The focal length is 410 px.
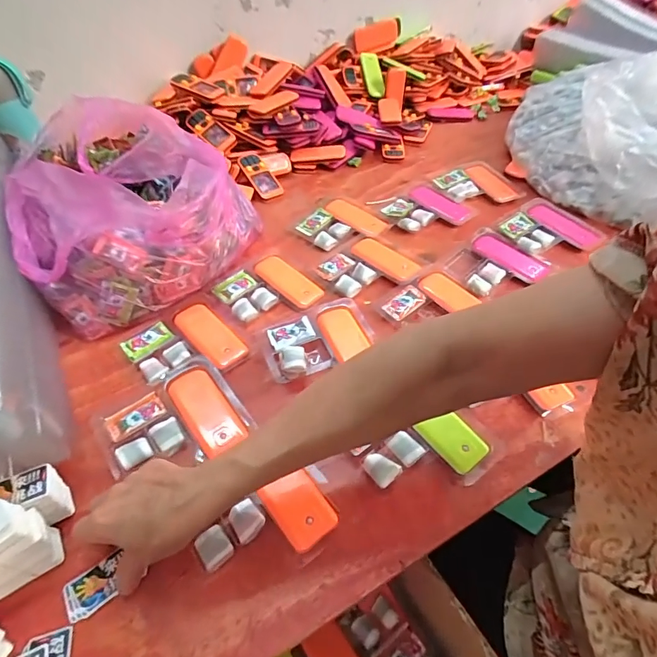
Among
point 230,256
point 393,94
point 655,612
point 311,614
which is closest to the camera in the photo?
point 655,612

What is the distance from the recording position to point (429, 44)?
0.998m

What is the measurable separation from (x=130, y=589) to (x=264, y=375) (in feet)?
0.734

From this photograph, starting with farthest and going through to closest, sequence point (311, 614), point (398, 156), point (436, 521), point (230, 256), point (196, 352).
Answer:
point (398, 156) > point (230, 256) > point (196, 352) > point (436, 521) > point (311, 614)

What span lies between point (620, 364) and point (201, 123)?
2.528ft

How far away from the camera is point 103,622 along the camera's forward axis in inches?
12.27

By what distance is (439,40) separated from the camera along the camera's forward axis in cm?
102.1

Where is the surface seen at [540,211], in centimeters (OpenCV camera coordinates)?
(34.2, -18.8, 65.6)

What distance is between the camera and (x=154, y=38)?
2.770 ft

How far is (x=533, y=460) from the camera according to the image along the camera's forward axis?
15.68 inches

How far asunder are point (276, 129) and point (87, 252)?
0.438 metres

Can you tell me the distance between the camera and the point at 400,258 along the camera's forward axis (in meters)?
0.578

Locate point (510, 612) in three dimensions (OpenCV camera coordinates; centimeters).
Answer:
(18.8, 29.3, 41.9)

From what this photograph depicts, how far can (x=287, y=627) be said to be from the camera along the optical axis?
31.0cm

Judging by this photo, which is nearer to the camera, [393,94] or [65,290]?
[65,290]

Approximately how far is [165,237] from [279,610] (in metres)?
0.395

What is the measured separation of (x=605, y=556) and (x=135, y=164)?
0.638 metres

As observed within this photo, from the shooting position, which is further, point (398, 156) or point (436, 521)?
point (398, 156)

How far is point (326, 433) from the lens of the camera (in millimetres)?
284

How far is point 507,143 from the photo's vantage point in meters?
0.814

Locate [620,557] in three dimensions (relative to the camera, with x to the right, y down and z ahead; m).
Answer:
(0.186, 0.146, 0.259)

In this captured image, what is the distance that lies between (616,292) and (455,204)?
510 millimetres

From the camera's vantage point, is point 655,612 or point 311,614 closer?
point 655,612
